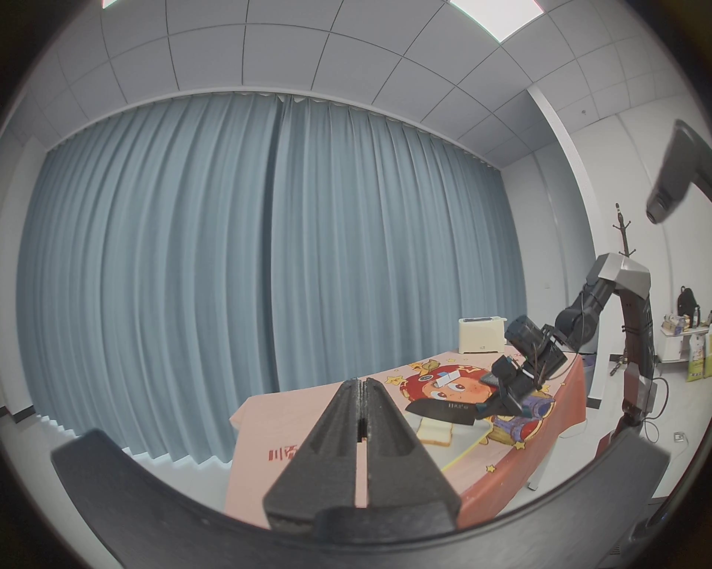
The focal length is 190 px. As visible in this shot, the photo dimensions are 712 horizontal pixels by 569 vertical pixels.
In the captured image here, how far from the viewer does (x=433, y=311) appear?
4.943 feet

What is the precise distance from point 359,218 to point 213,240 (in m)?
0.957

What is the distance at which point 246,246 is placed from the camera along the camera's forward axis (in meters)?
1.022

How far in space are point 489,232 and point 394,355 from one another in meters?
1.840

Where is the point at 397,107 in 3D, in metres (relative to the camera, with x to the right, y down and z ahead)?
(0.420, -1.731, 1.472)

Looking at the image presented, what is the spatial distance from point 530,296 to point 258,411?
3.250m

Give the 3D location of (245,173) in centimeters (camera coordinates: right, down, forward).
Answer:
(-71.8, -71.2, 105.1)

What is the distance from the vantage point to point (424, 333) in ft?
4.884

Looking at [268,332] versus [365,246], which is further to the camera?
[365,246]

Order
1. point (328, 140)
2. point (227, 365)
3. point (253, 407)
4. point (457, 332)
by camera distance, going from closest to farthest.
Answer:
point (253, 407)
point (227, 365)
point (328, 140)
point (457, 332)

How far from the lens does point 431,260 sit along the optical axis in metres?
1.534

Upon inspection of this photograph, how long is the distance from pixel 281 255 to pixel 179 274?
63.7 centimetres

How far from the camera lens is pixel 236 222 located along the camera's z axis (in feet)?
3.317

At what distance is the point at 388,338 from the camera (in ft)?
4.368

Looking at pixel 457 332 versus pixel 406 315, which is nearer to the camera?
pixel 406 315

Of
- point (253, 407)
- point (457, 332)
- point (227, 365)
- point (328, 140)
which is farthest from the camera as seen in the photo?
point (457, 332)

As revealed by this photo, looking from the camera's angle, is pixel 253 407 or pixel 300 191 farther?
pixel 300 191

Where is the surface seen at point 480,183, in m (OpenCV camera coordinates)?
(1.612, -1.266, 2.039)

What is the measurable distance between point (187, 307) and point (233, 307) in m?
0.286

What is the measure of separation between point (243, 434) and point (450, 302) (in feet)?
5.504

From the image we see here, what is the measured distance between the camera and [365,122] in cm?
147.0

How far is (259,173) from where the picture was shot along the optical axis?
1083 millimetres

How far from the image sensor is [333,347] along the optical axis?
1186 mm
